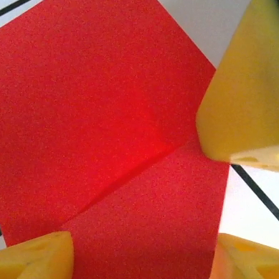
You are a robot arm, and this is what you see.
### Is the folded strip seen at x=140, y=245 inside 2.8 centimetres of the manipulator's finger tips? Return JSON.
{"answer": true}

